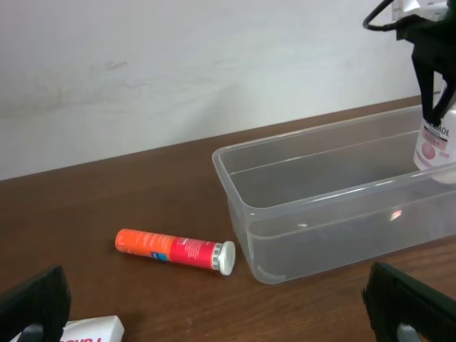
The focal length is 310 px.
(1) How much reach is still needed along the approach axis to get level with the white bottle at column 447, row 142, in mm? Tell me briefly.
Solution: Roughly 239 mm ahead of the tips.
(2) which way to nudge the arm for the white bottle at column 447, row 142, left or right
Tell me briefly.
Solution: right
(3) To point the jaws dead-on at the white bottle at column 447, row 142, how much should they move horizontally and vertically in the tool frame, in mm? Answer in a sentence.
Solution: Move the gripper 246 mm right and 45 mm down.
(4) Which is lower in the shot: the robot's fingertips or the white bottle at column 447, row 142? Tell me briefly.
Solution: In the shot, the robot's fingertips appear lower than the white bottle at column 447, row 142.
